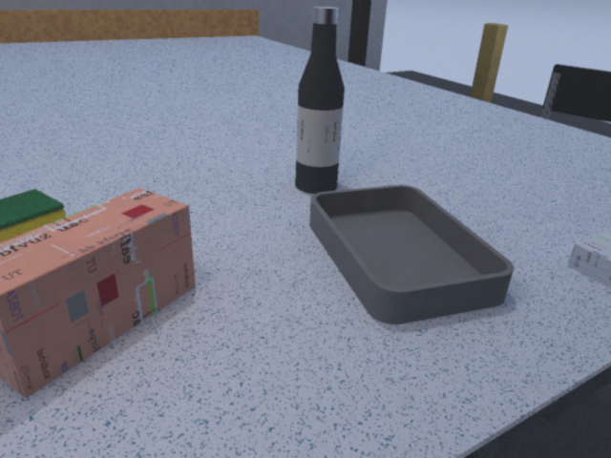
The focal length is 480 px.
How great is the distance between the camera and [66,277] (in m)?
0.336

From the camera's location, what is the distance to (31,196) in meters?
0.543

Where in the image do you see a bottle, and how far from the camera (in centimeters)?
(320,109), 60.7 centimeters

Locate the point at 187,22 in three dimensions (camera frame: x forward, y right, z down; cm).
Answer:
(196.6, -47.7, -83.8)

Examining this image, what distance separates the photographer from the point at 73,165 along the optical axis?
71.9 cm

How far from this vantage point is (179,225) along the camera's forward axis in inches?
16.44

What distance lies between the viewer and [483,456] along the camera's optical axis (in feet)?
1.083

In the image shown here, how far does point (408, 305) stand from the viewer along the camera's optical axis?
0.417m

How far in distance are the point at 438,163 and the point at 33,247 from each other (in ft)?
2.017

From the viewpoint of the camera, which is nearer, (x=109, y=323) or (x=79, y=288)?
(x=79, y=288)

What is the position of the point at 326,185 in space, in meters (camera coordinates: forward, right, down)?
(0.659, 0.028, -0.059)

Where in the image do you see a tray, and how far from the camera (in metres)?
(408, 254), 0.525 metres

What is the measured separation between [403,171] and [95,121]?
0.584 metres

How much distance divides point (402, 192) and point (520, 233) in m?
0.149

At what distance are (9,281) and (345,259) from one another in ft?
0.929

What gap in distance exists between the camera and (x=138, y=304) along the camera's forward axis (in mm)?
404

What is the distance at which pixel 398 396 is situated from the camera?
13.88 inches
